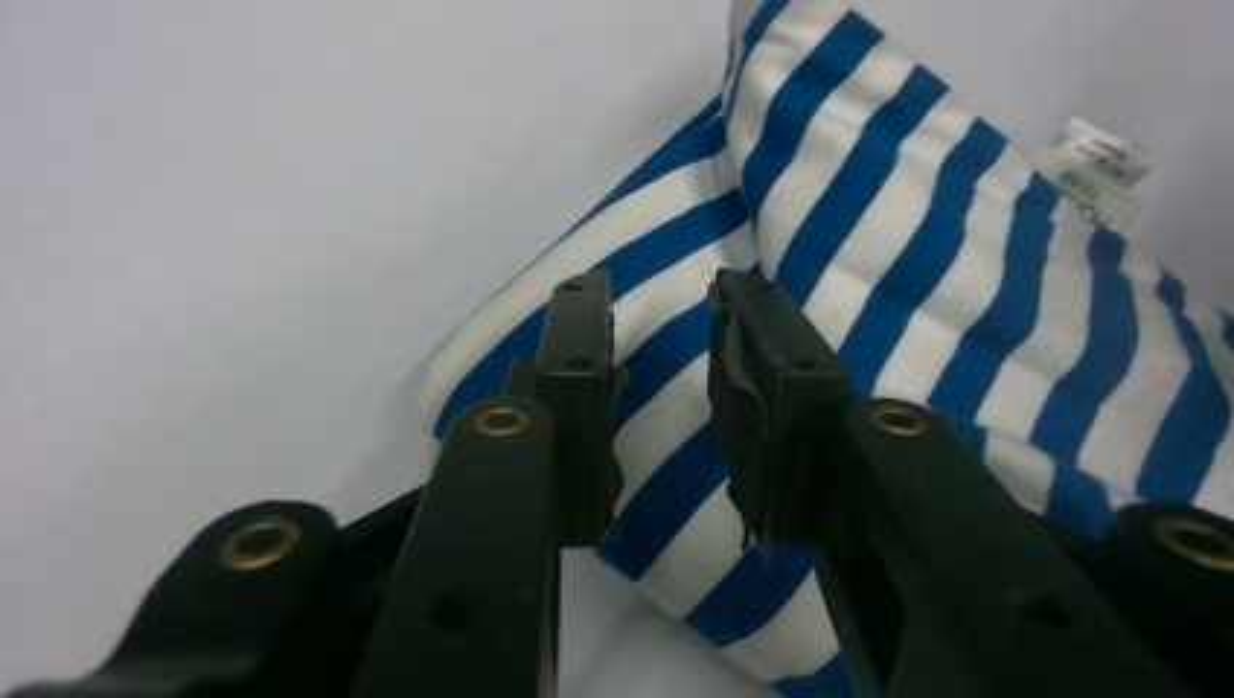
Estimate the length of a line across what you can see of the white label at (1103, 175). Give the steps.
True size ≈ 2.8 cm
Edges: (1059, 135), (1139, 208)
Size in pixels = √((1139 - 1059)² + (208 - 135)²) = 108 px
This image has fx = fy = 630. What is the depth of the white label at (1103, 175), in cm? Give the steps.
Depth = focal length · true size / size in pixels = 630 · 2.8 / 108 = 16.3 cm
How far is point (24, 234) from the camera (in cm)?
13.5
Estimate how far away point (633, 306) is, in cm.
11.7
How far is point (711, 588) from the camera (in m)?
0.111
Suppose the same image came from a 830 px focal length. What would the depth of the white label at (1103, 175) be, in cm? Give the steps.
Depth = focal length · true size / size in pixels = 830 · 2.8 / 108 = 21.5 cm
